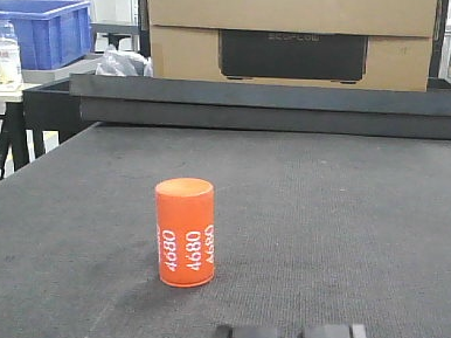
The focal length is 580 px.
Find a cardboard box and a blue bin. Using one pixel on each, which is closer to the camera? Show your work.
Cardboard box: pixel (291, 14), depth ≈ 92.1 cm
Blue bin: pixel (44, 35), depth ≈ 151.4 cm
Comparison: 92.1 < 151.4
Answer: cardboard box
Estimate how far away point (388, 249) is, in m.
0.545
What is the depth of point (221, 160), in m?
0.806
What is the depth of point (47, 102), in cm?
136.8
